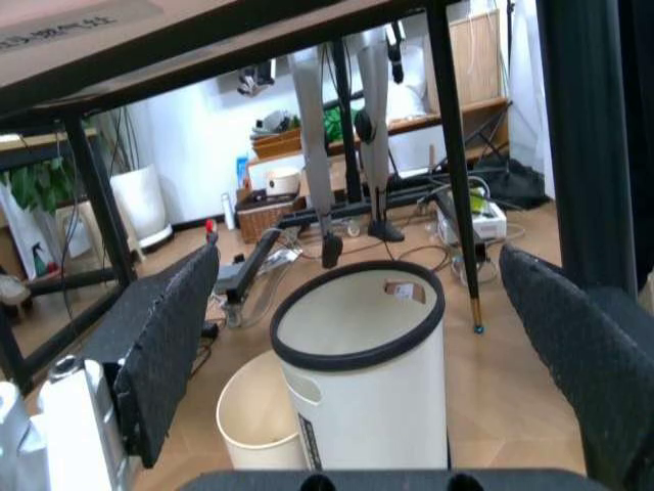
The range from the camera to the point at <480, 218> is 1.555 metres.
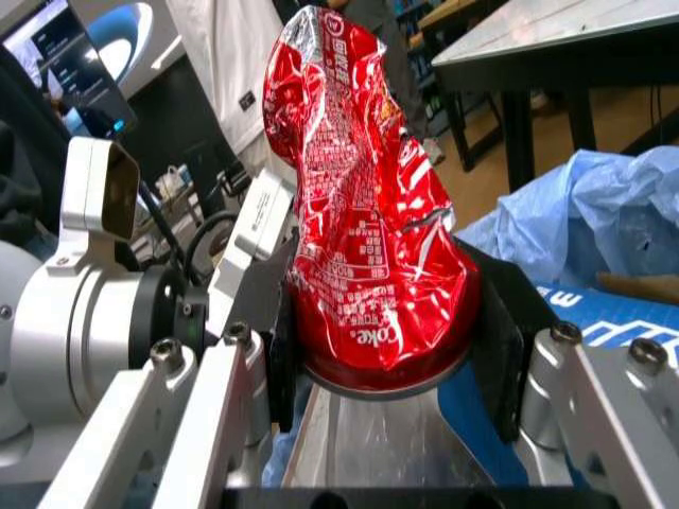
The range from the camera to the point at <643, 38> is 0.260 metres.
